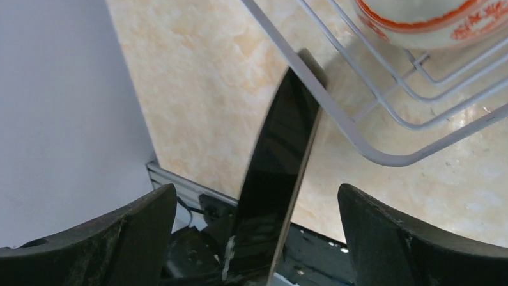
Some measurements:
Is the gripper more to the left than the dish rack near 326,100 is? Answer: Yes
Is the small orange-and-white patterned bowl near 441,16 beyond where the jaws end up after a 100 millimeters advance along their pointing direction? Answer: No
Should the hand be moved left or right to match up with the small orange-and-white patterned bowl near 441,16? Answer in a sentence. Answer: With respect to the fingers, the small orange-and-white patterned bowl near 441,16 is located on the right.
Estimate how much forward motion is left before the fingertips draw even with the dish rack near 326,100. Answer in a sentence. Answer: The approach depth from the fingertips to the dish rack near 326,100 is about 3.5 centimeters.
